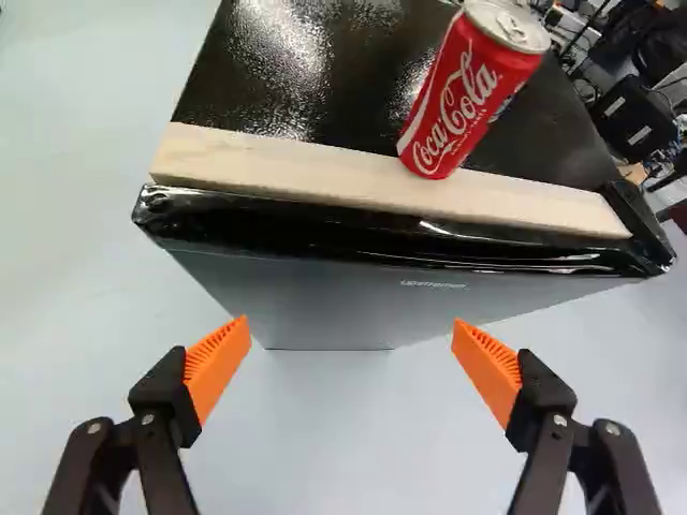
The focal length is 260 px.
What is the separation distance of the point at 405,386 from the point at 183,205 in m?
0.93

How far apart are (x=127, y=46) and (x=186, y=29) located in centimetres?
33.0

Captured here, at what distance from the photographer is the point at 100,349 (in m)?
0.72

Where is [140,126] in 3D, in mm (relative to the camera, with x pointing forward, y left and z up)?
(1069, 900, 599)

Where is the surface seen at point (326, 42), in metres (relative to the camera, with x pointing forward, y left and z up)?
(0.290, 0.030, 0.257)

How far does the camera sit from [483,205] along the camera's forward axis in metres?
0.23

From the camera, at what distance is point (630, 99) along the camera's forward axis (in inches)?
39.83

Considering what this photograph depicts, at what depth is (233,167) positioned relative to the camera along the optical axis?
0.20 metres

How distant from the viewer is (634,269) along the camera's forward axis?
0.26 m

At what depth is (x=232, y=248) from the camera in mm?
199

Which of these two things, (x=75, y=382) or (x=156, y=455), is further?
(x=75, y=382)

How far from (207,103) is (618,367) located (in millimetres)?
1766

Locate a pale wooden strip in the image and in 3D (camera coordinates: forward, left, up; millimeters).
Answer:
(323, 175), at (217, 25, 78)

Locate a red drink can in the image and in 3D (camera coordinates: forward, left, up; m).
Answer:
(463, 96), at (0.162, -0.070, 0.109)

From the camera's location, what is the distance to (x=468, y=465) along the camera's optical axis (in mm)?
861

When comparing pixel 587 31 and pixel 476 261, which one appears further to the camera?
pixel 587 31

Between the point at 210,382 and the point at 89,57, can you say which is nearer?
the point at 210,382

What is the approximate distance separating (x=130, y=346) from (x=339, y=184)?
0.89 m

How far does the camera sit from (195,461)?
679 mm
